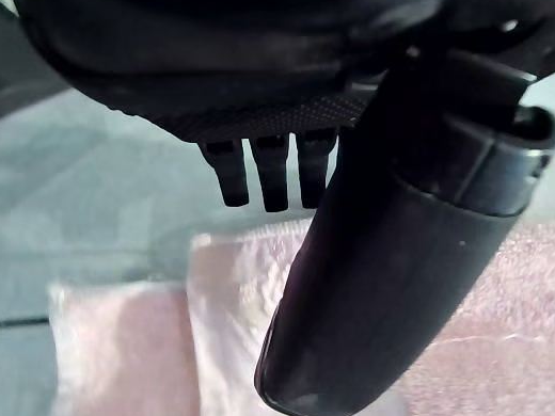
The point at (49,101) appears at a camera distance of 0.363 meters.
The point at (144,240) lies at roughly 0.275 meters from the camera.
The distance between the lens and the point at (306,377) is 0.065 meters.
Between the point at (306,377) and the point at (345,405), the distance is 0.012 meters.
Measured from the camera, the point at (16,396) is 0.281 meters away.
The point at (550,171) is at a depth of 0.180 meters.
